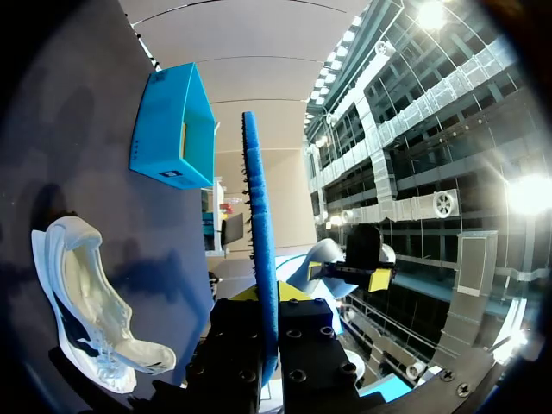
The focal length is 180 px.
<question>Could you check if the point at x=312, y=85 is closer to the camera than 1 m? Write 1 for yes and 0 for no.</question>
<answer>0</answer>
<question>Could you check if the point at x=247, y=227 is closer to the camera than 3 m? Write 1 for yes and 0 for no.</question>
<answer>1</answer>
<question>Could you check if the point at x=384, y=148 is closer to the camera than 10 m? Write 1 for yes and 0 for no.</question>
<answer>1</answer>
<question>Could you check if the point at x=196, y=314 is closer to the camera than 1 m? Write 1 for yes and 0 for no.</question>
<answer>1</answer>
